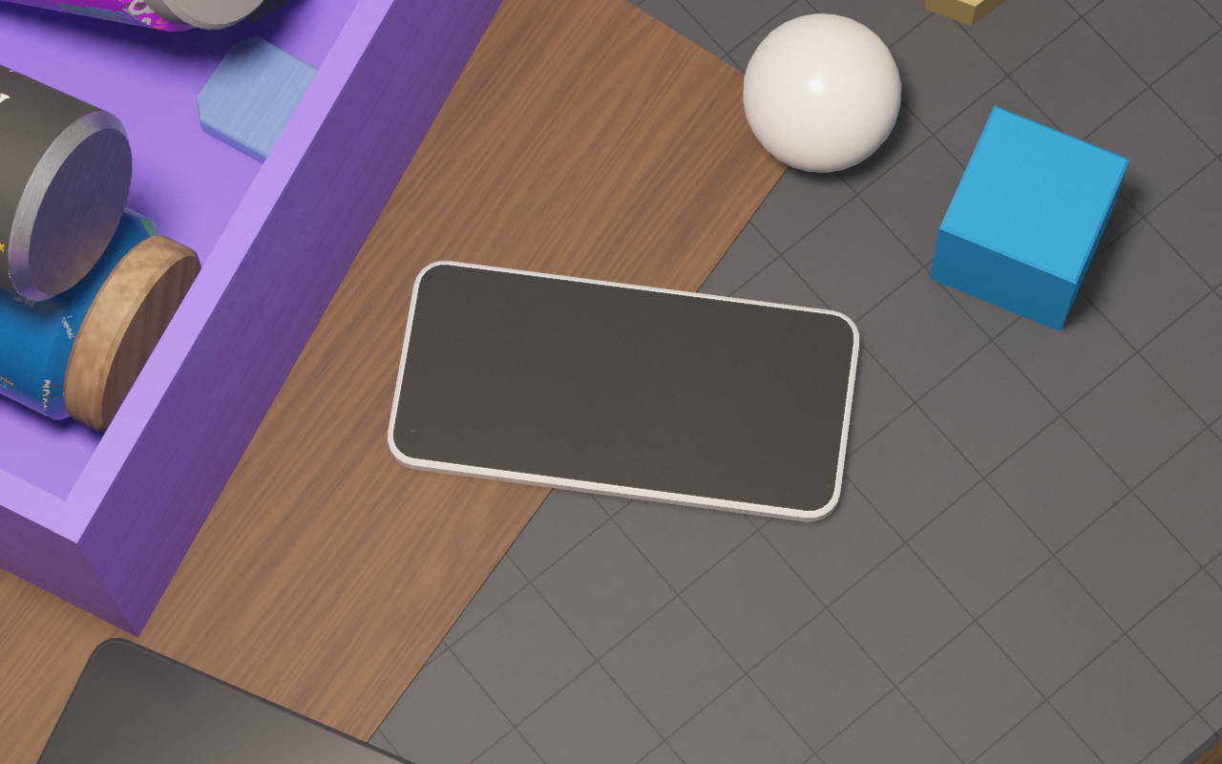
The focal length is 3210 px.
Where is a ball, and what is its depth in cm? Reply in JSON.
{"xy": [821, 93], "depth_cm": 112.5}
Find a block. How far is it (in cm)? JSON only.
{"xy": [1027, 218], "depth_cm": 111.4}
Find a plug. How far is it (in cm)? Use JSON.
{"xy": [253, 96], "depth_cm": 117.0}
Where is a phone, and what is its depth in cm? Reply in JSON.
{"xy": [625, 391], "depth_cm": 113.9}
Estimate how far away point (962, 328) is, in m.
1.16
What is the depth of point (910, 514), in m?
1.13
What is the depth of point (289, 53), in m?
1.19
